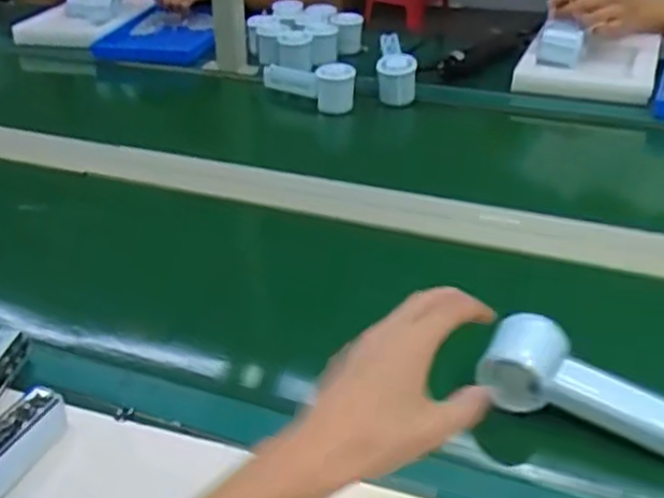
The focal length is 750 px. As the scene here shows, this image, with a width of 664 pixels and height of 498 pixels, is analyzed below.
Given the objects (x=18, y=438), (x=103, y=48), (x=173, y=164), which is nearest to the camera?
(x=18, y=438)

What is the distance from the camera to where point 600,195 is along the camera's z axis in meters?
1.543

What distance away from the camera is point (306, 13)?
1225mm

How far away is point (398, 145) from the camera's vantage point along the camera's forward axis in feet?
3.892

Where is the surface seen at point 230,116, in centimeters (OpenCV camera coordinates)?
(-16.8, -21.9, 123.1)

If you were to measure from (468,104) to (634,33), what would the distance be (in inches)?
11.52

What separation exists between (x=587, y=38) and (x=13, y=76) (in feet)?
3.585

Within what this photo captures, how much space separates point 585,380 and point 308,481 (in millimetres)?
269

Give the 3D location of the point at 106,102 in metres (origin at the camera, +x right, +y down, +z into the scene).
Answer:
(-0.465, -0.303, 1.528)

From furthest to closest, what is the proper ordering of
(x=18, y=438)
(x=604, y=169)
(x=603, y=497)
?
(x=604, y=169)
(x=603, y=497)
(x=18, y=438)

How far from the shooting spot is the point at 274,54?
1.184 metres

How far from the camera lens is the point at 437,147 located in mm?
1202

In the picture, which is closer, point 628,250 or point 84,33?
point 628,250

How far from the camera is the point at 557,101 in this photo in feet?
3.559

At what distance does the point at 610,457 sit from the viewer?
1.867 feet

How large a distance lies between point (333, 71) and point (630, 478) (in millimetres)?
680

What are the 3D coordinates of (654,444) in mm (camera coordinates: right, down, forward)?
(229, 139, 545)

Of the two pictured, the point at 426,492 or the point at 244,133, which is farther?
the point at 244,133

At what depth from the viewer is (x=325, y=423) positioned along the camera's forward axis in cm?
39.4

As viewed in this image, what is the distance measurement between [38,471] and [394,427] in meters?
0.269

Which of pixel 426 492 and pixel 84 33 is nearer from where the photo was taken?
pixel 426 492

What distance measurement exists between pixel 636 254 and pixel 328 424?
57.1 cm

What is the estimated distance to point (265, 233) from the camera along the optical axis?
4.188ft
